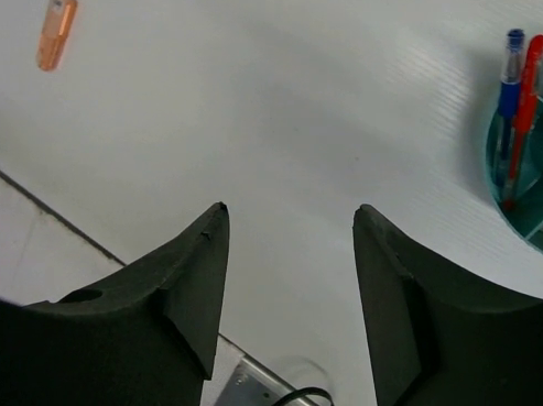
To blur out the dark-blue pen at pixel (x=508, y=100) for privacy, which half of the image can stay sharp, right or left?
=> Left
Coming at the dark-blue pen at pixel (x=508, y=100) from the side opposite the gripper: is that from the left or right in the image?
=> Right
Ignoring the half of the frame that the red pen at pixel (x=538, y=45) is in, which half remains to look at, left or right?
=> Left
If you push the red pen at pixel (x=538, y=45) toward the centre of the photo, on which side of it are you, left or right?
=> Right
